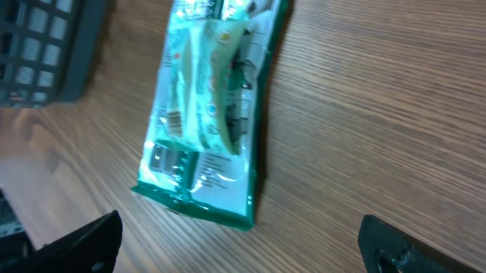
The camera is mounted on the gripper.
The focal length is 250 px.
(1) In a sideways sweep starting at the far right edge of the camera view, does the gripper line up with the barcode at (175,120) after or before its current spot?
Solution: after
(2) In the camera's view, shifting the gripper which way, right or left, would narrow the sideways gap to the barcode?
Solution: left
